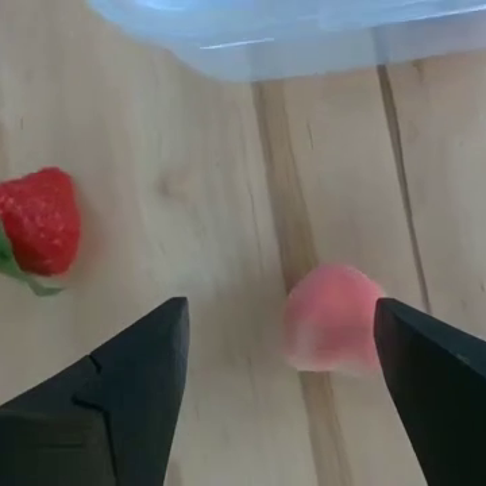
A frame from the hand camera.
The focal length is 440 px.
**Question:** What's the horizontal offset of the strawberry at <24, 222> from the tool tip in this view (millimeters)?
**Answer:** The lateral move that lines the hand up with the strawberry at <24, 222> is 75 millimeters to the left.

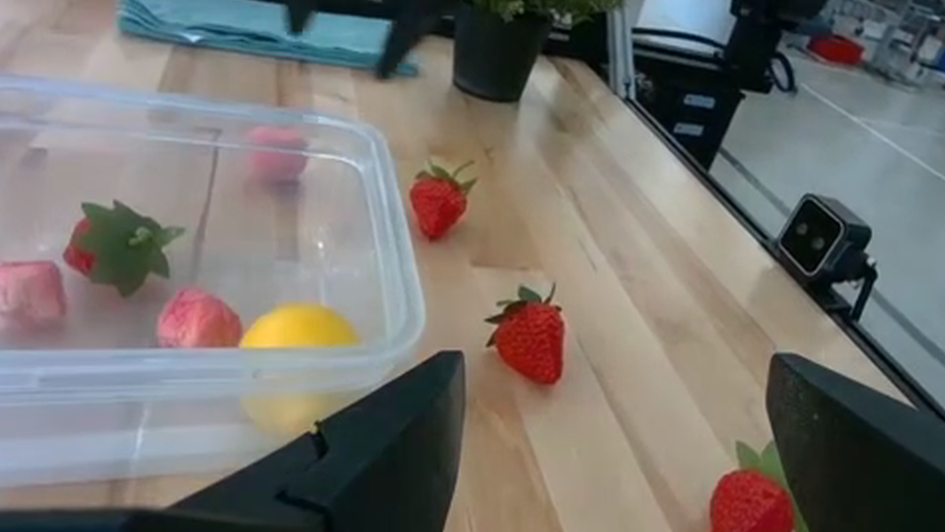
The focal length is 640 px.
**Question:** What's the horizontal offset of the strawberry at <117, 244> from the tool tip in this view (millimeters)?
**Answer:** The lateral move that lines the hand up with the strawberry at <117, 244> is 195 millimeters to the left.

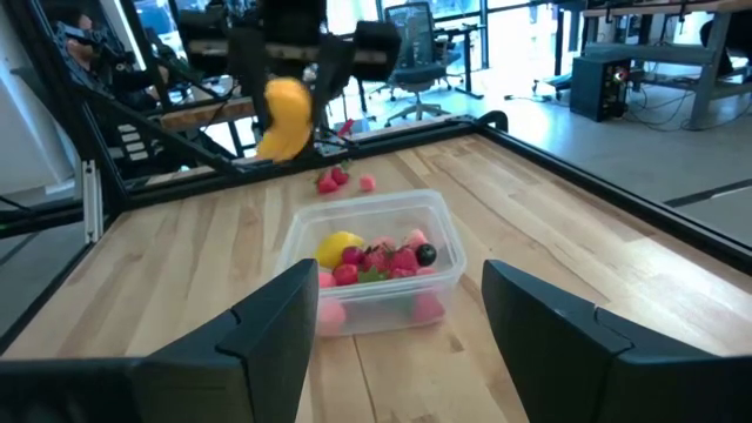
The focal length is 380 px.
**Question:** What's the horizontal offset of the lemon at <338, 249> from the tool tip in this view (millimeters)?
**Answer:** The lateral move that lines the hand up with the lemon at <338, 249> is 50 millimeters to the left.

